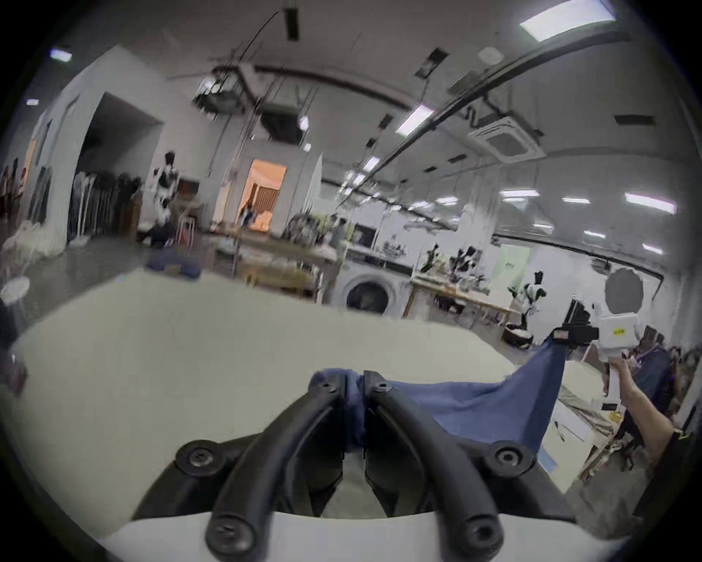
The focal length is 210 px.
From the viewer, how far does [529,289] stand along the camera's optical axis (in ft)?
10.069

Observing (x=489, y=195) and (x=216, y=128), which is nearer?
(x=216, y=128)

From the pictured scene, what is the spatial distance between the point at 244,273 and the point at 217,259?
1.989 meters

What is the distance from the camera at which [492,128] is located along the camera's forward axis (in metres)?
2.139

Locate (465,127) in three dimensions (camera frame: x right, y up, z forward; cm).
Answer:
(339.0, 455.9, 446.0)

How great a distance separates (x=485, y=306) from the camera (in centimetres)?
187.7

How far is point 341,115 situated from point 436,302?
23.391 ft

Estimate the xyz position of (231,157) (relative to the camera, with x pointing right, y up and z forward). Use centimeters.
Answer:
(-331.2, 345.6, 450.2)

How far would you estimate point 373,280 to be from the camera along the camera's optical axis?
63.23 inches

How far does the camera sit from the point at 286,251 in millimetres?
1544

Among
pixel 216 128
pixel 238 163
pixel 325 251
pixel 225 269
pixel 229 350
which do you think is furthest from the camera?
pixel 238 163

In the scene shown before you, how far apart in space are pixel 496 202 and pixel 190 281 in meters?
8.248

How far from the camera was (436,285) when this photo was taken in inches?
72.37

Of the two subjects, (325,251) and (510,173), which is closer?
(325,251)

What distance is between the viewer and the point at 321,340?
0.726 meters

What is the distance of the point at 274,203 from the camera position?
5.691m

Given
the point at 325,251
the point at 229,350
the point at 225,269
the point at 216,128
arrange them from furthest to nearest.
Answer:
the point at 216,128 > the point at 225,269 > the point at 325,251 > the point at 229,350

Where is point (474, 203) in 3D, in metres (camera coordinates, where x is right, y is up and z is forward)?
(4.116, 2.596, 5.886)

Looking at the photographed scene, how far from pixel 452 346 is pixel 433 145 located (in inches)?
318.82

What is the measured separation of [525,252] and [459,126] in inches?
162.26

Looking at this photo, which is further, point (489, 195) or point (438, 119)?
point (489, 195)

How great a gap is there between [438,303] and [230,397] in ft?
15.268

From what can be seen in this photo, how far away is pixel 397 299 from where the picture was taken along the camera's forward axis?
5.573 ft
